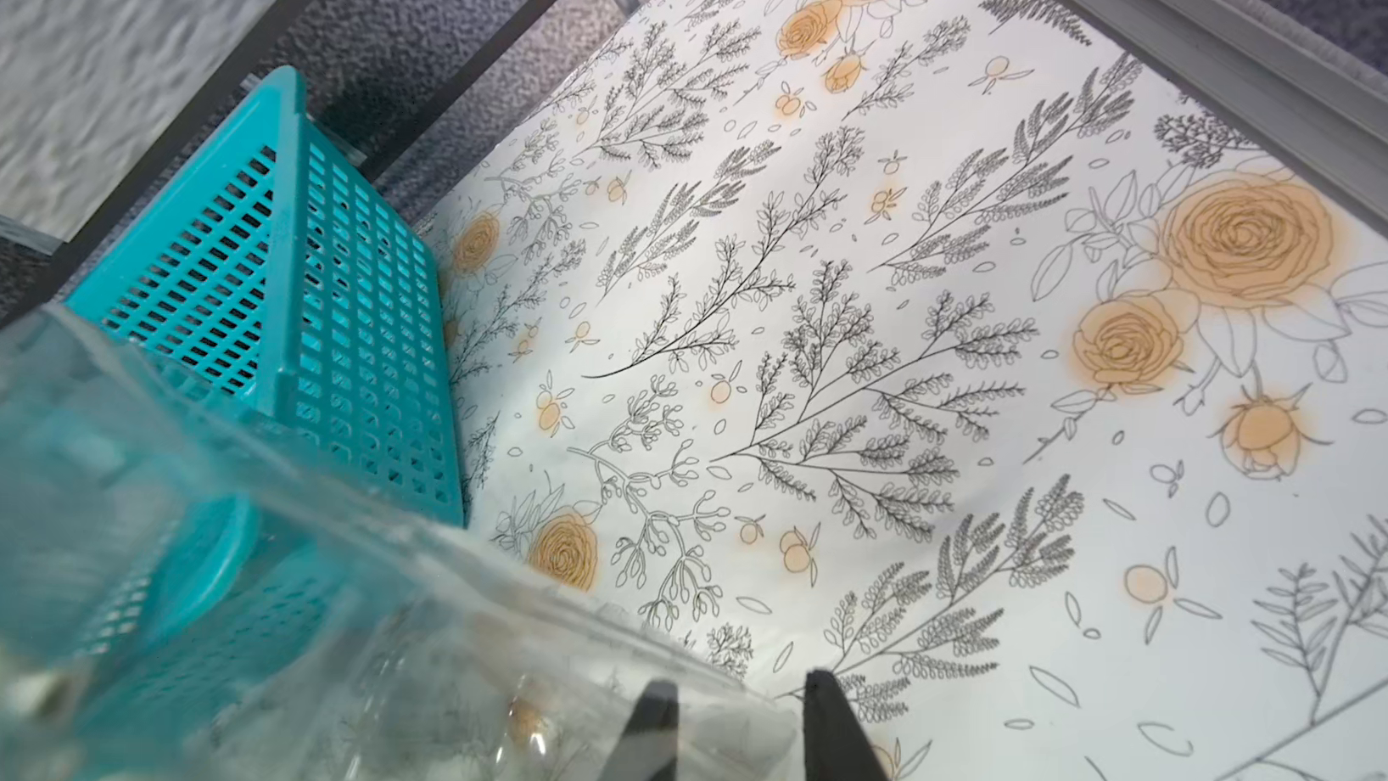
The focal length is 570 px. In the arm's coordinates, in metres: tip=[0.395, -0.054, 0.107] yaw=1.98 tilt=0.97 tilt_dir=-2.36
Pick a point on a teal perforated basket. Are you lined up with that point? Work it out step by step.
Teal perforated basket: at (269, 311)
Where the gripper would land, going straight down: (884, 683)
Offset right in the image: about -0.185 m
Offset up in the image: about 0.113 m
Image right, in the arm's axes = (cos(yaw), sin(yaw)) = (cos(1.98), sin(1.98)) = (-0.398, 0.917)
Image up, in the arm's axes = (-sin(yaw), cos(yaw)) = (-0.917, -0.398)
Move = offset right * image right + offset up * image up = -0.185 * (-0.398, 0.917) + 0.113 * (-0.917, -0.398) = (-0.030, -0.215) m
Target = tip + move = (0.395, -0.054) + (-0.030, -0.215) = (0.365, -0.269) m
Length of the move = sqrt((-0.030)^2 + (-0.215)^2) = 0.217 m
Lined up (within 0.02 m)? 0.217 >= 0.02, so no
